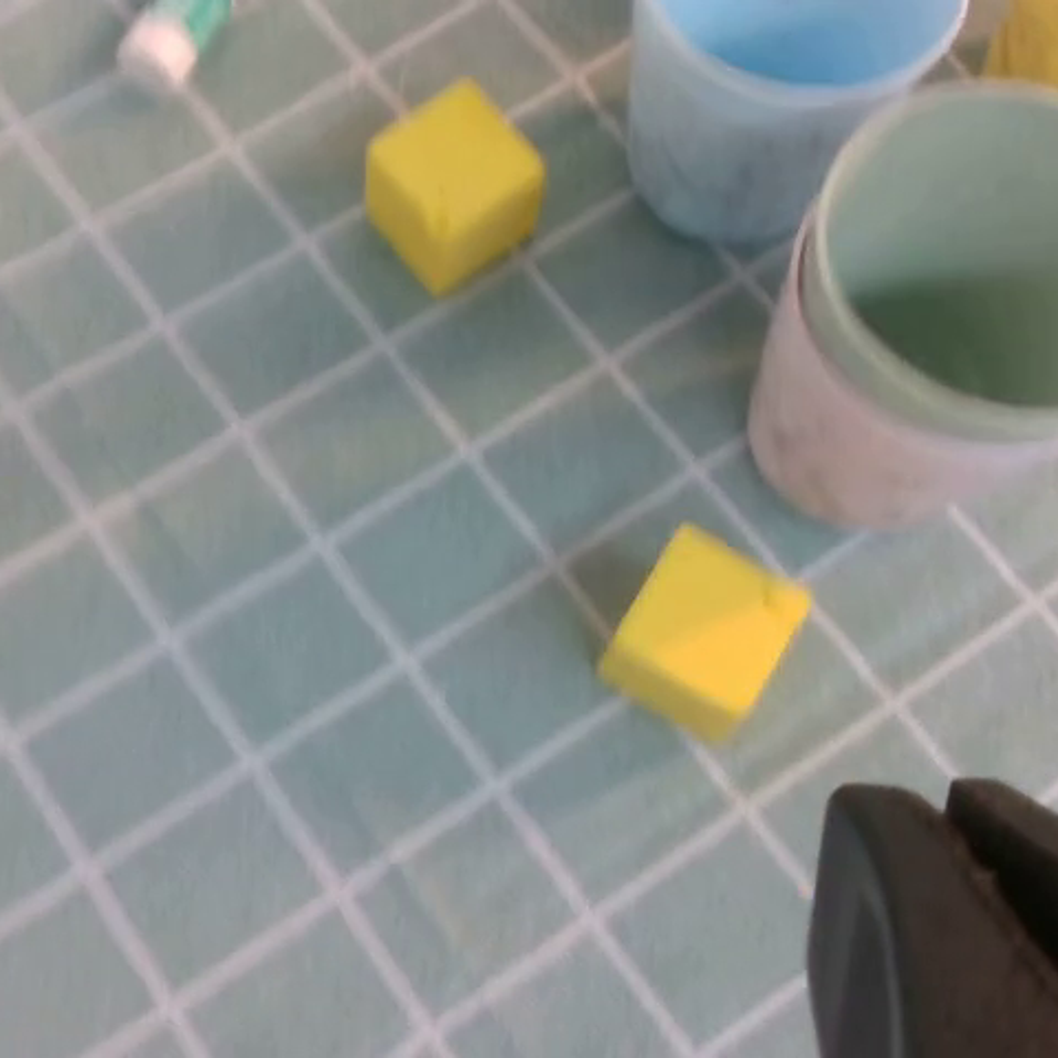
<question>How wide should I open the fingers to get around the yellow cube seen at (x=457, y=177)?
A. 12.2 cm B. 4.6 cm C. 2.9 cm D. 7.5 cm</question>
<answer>B</answer>
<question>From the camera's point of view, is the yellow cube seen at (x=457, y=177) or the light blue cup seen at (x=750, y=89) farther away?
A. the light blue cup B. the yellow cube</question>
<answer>B</answer>
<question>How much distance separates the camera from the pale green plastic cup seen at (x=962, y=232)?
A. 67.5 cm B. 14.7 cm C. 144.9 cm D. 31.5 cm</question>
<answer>D</answer>
